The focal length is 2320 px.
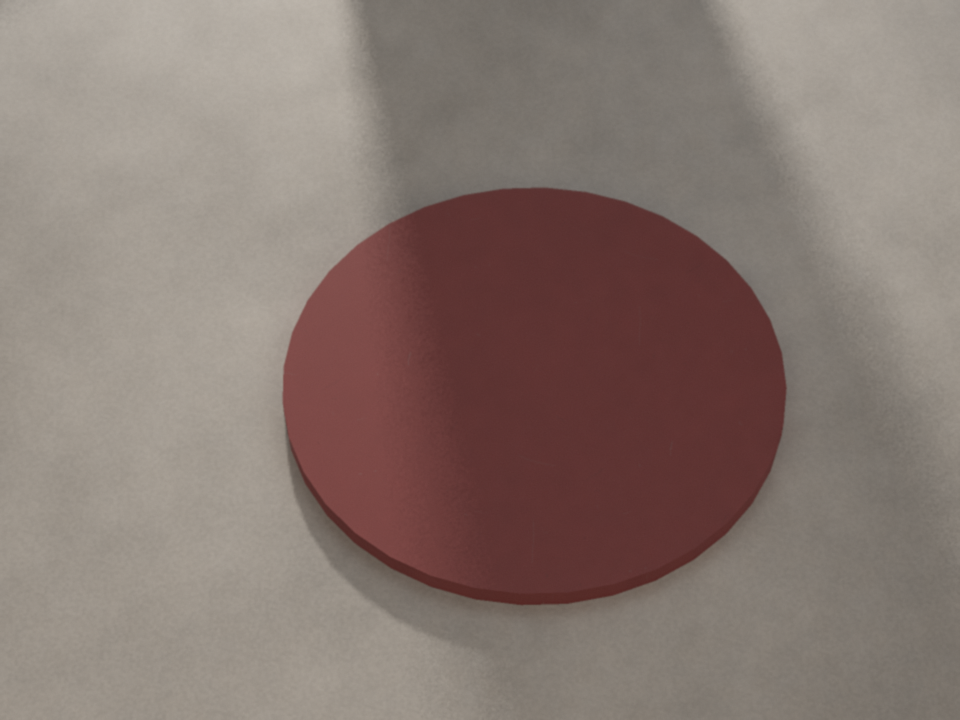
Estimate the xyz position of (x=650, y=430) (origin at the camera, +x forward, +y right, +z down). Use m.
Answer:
(0.432, 0.032, 0.013)

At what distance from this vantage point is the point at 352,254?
458mm

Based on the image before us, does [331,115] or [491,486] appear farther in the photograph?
[331,115]

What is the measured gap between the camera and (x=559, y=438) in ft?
1.414

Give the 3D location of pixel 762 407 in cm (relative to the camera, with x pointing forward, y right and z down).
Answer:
(43.5, 5.3, 0.9)

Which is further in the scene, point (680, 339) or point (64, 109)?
point (64, 109)

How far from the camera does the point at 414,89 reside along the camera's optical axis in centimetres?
49.0

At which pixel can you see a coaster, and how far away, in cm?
[534, 396], 43.7 cm

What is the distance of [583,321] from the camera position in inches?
17.61

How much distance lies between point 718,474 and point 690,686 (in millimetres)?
42

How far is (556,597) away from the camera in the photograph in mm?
412

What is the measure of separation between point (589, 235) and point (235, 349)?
0.073m

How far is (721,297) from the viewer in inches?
17.74

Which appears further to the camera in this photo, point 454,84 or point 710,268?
point 454,84

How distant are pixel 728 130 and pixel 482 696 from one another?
0.142 metres

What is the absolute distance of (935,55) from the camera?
49.5 cm

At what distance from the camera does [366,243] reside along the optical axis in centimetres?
46.0
